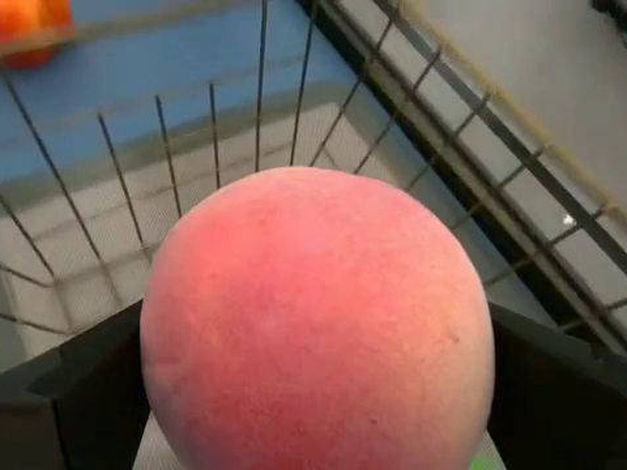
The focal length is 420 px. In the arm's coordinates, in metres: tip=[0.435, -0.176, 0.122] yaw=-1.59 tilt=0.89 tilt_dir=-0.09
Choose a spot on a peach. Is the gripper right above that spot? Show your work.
Peach: pixel (315, 316)
Going straight down, the gripper lands at: (305, 307)
Offset right in the image ≈ -0.006 m (measured parallel to the ground, though from here the point appears right of the landing spot)
Offset up in the image ≈ -0.015 m
Image right, in the arm's axes = (cos(yaw), sin(yaw)) = (cos(-1.59), sin(-1.59)) = (-0.019, -1.000)
Image up, in the arm's axes = (-sin(yaw), cos(yaw)) = (1.000, -0.019)
Move = offset right × image right + offset up × image up = -0.006 × (-0.019, -1.000) + (-0.015) × (1.000, -0.019) = (-0.015, 0.006) m
Goal = tip + move = (0.435, -0.176) + (-0.015, 0.006) = (0.420, -0.170) m
Length of the move = √((-0.015)² + 0.006²) = 0.016 m
Lined up (within 0.02 m)? 0.016 < 0.02, so yes
